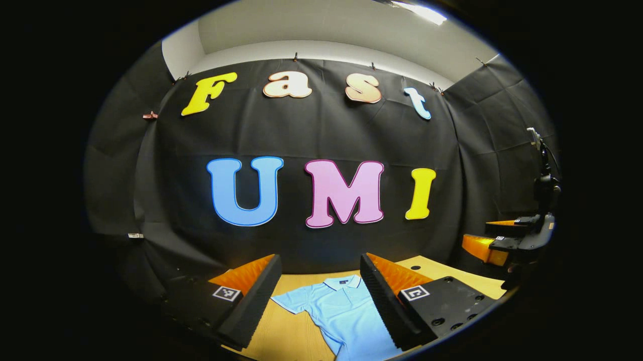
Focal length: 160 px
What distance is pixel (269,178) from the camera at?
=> Approximately 63 cm
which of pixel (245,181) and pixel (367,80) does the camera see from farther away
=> Pixel (367,80)
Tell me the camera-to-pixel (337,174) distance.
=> Approximately 66 cm
